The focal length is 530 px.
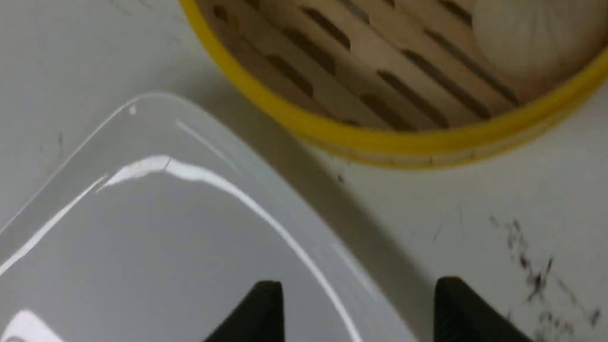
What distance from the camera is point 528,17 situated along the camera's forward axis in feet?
0.66

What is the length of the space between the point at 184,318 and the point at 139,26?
0.16m

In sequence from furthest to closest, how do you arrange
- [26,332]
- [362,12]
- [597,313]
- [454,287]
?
[26,332] → [362,12] → [597,313] → [454,287]

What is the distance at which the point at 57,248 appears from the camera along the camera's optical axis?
11.50 inches

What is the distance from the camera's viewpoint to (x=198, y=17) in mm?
234

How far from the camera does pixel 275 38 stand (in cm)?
26.9

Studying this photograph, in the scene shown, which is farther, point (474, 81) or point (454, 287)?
point (474, 81)

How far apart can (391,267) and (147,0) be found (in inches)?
7.96

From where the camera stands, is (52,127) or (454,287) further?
(52,127)

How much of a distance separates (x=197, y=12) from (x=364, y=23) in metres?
0.08

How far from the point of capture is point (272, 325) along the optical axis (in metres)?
0.10

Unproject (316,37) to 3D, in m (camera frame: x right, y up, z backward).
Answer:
(0.006, 0.066, -0.265)

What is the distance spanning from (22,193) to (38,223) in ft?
0.08

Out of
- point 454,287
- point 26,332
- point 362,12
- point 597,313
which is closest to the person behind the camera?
point 454,287

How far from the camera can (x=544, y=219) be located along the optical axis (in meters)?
0.24

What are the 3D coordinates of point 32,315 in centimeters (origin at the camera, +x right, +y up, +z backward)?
(-14.3, -7.7, -28.9)

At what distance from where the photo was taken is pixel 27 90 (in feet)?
1.05

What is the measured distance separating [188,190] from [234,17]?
0.09 metres

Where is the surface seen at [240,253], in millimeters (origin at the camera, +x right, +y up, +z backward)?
(-32, -41, -267)

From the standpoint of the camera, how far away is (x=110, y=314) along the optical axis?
27.9 centimetres

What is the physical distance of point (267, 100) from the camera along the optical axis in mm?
218

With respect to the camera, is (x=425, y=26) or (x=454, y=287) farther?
(x=425, y=26)

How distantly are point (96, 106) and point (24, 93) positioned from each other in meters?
0.05
